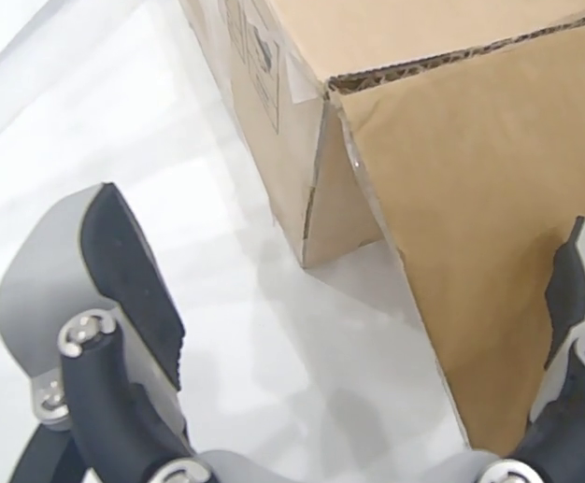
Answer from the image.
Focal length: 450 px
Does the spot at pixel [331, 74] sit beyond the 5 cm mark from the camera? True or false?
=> true
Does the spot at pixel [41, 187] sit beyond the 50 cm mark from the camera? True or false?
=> false
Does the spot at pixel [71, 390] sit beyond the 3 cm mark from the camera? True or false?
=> true
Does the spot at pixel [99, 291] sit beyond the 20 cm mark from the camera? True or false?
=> false
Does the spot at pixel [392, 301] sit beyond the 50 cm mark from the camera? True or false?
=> false
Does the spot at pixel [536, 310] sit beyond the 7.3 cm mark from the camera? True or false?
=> true
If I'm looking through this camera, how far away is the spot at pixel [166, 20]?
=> roughly 32.9 cm
